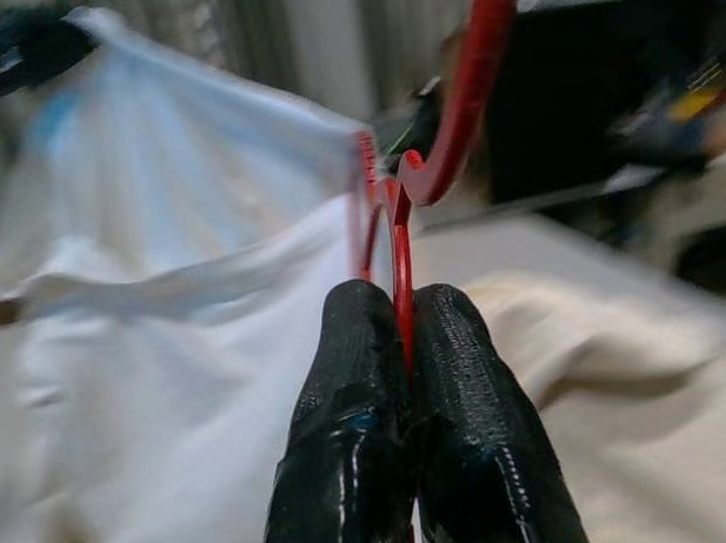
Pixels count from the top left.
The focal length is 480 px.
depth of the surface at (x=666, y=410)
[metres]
0.313 meters.
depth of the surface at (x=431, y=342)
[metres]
0.073 meters.
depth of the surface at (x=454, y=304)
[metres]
0.080 meters.
